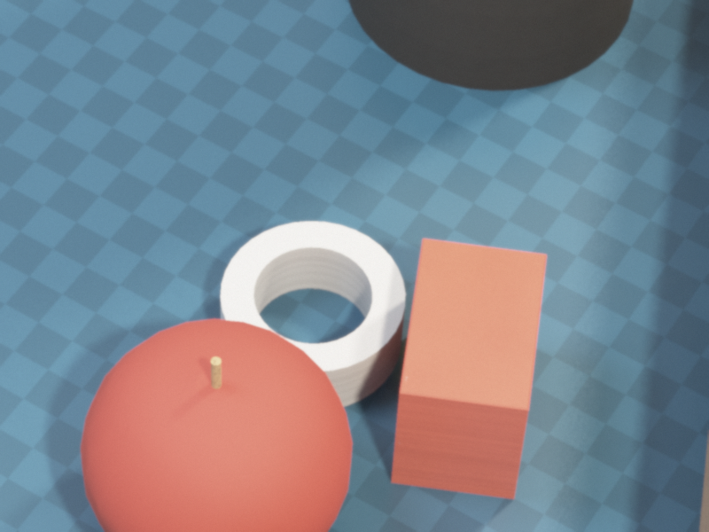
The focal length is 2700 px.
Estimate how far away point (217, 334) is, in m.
0.666
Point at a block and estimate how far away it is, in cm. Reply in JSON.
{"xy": [468, 369], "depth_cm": 68.2}
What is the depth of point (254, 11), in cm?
80.9
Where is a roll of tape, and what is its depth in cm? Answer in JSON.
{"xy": [334, 271], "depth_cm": 74.1}
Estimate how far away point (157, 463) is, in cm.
64.8
